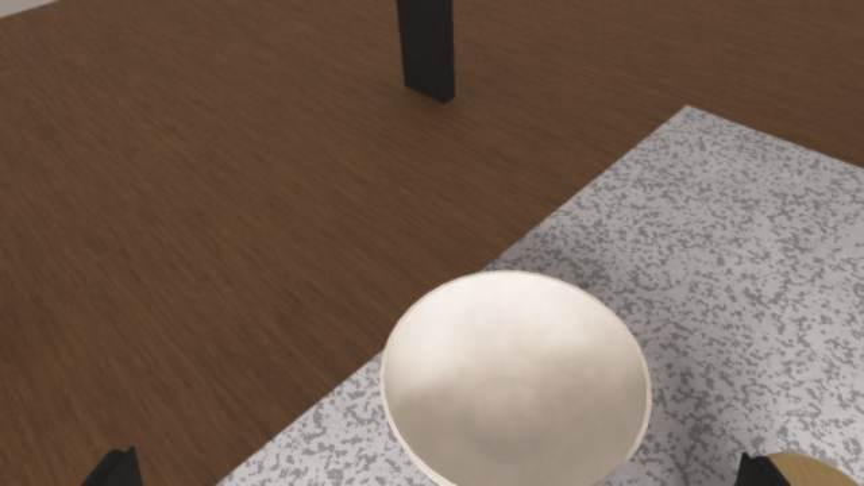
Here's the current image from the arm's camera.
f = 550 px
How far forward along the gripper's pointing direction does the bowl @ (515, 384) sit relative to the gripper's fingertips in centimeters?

30.5 centimetres

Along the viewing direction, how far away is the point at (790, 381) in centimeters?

44.0 centimetres

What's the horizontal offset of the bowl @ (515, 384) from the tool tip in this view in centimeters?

6.3 centimetres right

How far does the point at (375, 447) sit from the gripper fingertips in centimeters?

34.1 centimetres

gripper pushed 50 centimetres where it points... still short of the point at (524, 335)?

no

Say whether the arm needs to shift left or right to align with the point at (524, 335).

right

